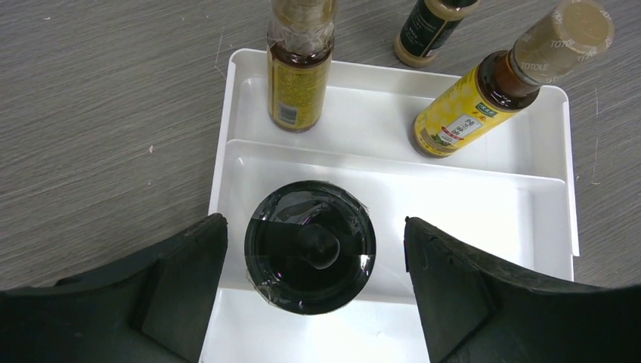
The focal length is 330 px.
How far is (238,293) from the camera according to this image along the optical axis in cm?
24.7

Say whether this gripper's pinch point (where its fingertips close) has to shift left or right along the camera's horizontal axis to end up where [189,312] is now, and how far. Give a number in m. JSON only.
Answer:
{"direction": "left", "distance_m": 0.041}

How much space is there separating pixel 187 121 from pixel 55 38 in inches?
5.21

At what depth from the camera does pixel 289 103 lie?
0.723 feet

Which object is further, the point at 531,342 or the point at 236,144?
the point at 236,144

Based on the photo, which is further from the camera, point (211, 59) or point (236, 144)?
point (211, 59)

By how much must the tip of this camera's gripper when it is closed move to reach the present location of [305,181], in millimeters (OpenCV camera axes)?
(-4, -19, 6)

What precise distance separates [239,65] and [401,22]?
0.16 metres

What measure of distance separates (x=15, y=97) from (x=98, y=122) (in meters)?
0.07

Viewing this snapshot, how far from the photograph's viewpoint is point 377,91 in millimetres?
288

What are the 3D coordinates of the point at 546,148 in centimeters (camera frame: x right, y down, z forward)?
(19.1, -2.9, 27.3)

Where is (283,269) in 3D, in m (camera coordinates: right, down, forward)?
(-0.016, 0.038, 0.146)

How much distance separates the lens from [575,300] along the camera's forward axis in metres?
0.05

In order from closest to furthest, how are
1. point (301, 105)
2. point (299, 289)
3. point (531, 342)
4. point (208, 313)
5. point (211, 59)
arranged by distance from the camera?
point (531, 342)
point (208, 313)
point (299, 289)
point (301, 105)
point (211, 59)

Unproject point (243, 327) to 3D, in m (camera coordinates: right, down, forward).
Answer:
(-0.057, 0.108, 0.243)

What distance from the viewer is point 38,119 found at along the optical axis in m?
0.26

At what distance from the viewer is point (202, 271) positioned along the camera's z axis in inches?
4.70

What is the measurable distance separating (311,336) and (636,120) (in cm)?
36.3

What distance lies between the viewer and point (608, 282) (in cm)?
28.0

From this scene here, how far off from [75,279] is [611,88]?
433 mm

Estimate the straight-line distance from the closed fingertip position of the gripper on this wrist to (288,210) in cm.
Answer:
1.3

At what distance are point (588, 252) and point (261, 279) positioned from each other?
0.969 feet

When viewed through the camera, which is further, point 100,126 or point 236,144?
point 100,126

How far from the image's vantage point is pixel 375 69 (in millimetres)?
254

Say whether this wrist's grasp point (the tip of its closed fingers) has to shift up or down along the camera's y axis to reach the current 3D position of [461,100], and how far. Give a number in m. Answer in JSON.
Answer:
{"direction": "up", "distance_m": 0.070}

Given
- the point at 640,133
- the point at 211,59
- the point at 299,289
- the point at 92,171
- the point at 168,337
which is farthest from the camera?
the point at 640,133

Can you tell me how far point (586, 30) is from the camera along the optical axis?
138mm
